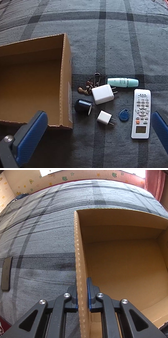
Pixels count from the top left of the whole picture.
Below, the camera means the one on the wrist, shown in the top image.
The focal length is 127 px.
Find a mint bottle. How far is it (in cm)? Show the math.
Position in the image: (122, 82)
Opposite edges: (107, 82), (138, 83)
Size in the image = √((138 - 107)² + (83 - 82)²) = 31 px
Physical size ≈ 8.8 cm
Distance from the camera = focal length · physical size / size in the image = 127 · 8.8 / 31 = 36.1 cm
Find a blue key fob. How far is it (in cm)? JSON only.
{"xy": [124, 115], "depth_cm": 31.9}
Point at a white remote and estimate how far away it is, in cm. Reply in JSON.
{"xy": [140, 113], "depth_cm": 30.8}
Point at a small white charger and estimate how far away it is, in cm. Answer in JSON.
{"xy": [104, 117], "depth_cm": 30.0}
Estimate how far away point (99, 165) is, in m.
0.261
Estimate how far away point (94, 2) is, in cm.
52.9
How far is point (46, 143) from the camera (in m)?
0.280
